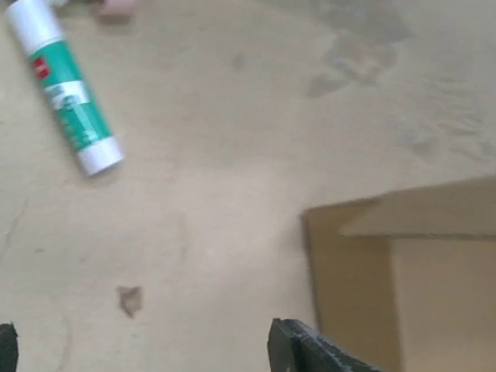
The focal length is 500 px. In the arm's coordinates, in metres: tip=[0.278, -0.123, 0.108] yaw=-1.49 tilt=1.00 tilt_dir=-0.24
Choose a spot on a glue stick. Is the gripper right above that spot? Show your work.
Glue stick: at (38, 32)
Spot straight below the gripper: (63, 310)
Error right in the image: about -0.020 m
Error up in the image: about 0.123 m
Image right, in the arm's axes = (cos(yaw), sin(yaw)) = (cos(-1.49), sin(-1.49)) = (0.081, -0.997)
Image up, in the arm's axes = (-sin(yaw), cos(yaw)) = (0.997, 0.081)
Move = error right * image right + error up * image up = -0.020 * (0.081, -0.997) + 0.123 * (0.997, 0.081) = (0.121, 0.030) m
Target = tip + move = (0.278, -0.123) + (0.121, 0.030) = (0.399, -0.093) m
Distance to move = sqrt(0.121^2 + 0.030^2) = 0.125 m
Lined up (within 0.02 m)? 0.125 >= 0.02, so no
